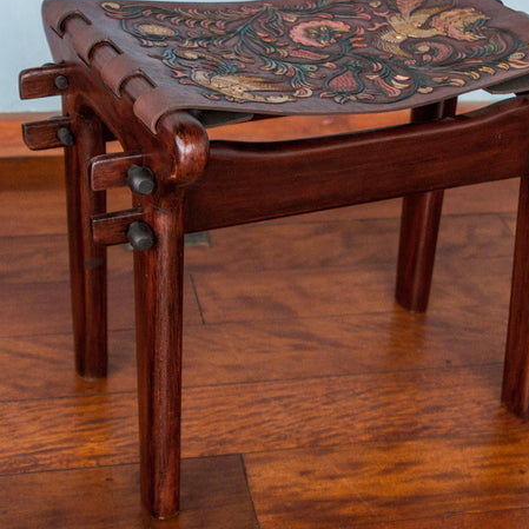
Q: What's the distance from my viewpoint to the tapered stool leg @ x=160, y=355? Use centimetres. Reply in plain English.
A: The tapered stool leg @ x=160, y=355 is at a depth of 125.1 centimetres.
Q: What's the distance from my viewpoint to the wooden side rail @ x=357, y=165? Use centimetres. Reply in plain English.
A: The wooden side rail @ x=357, y=165 is at a depth of 125.7 centimetres.
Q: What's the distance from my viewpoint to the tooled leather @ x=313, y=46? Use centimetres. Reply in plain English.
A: The tooled leather @ x=313, y=46 is at a depth of 134.1 centimetres.
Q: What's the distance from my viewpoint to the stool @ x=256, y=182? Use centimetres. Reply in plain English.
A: The stool @ x=256, y=182 is at a depth of 122.7 centimetres.
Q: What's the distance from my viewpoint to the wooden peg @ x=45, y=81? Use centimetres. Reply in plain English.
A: The wooden peg @ x=45, y=81 is at a depth of 135.3 centimetres.
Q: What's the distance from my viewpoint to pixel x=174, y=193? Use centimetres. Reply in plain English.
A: Pixel x=174, y=193 is at a depth of 119.1 centimetres.
